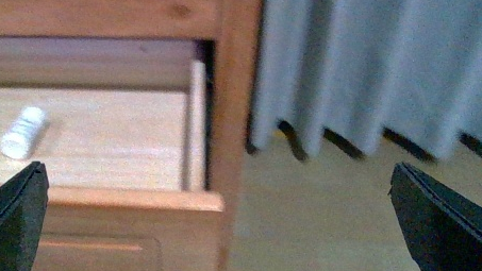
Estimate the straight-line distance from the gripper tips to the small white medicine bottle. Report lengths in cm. roughly 38.7 cm
